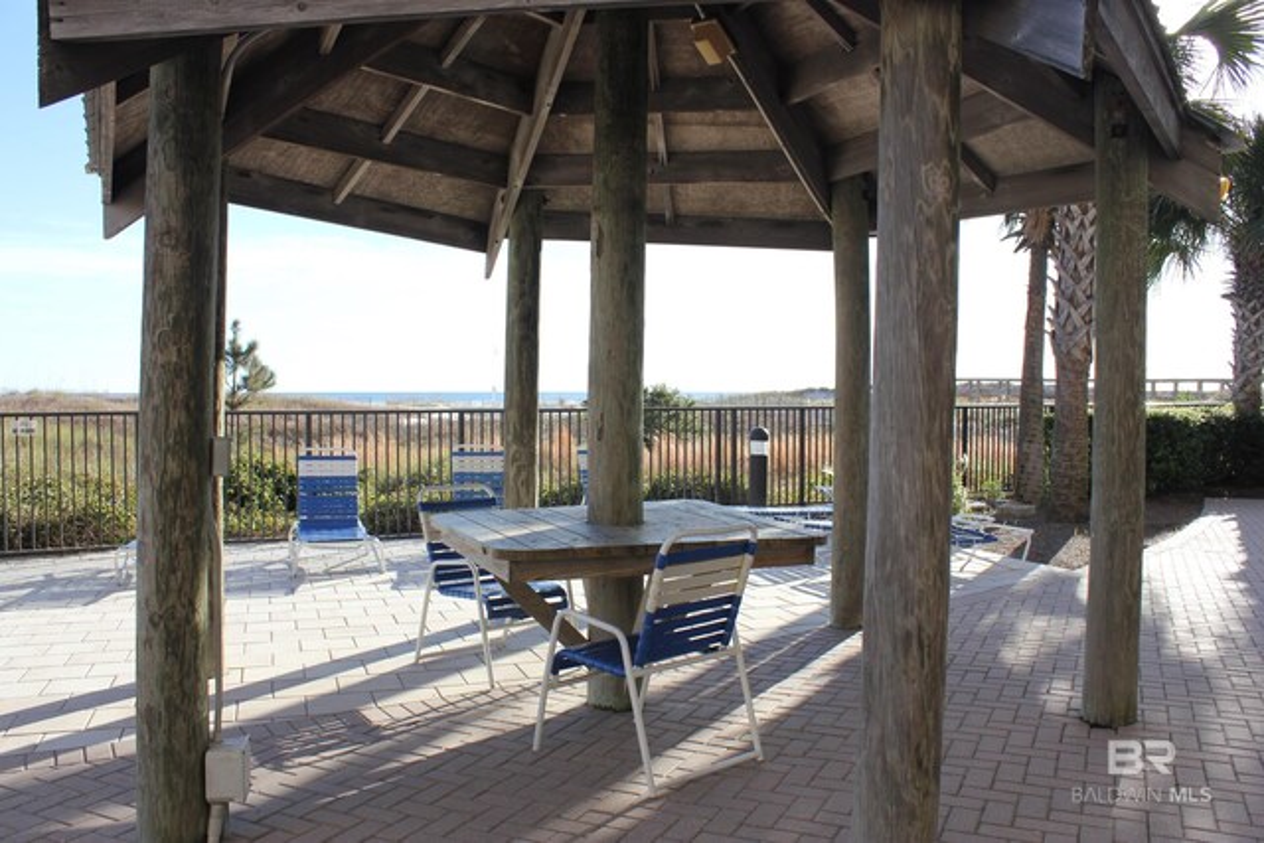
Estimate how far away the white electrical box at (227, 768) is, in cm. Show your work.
Opposite edges: (228, 736), (228, 803)
Physical size ~ 21.1 cm
Size in the image = 803 - 736 = 67 px
Focal length ~ 1000 px
Distance = focal length * physical size / size in the image = 1000 * 21.1 / 67 = 314.9 cm
